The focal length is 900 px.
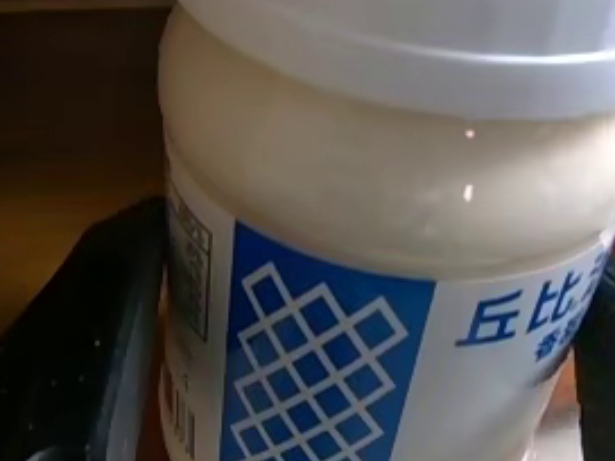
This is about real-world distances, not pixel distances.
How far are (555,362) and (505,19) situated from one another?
46 mm

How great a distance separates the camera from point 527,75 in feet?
0.218

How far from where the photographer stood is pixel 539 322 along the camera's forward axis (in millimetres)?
87

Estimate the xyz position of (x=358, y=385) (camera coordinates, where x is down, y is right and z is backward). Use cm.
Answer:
(1.5, 0.5, -8.8)

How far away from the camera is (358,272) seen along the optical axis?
0.079m

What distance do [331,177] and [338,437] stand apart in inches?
1.29

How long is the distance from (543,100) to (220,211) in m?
0.032

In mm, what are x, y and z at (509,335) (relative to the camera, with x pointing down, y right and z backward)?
(10, 19, -86)

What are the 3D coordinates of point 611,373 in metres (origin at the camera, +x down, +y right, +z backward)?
(0.016, 0.033, -0.098)

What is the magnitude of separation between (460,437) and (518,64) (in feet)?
0.149

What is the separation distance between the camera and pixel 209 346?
0.317 feet

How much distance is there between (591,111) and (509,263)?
15 millimetres

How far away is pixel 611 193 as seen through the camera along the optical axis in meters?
0.079

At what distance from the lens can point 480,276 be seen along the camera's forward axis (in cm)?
7.9

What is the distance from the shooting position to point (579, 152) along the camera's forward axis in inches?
2.95

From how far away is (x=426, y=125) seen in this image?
7.1cm

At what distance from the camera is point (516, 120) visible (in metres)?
0.071
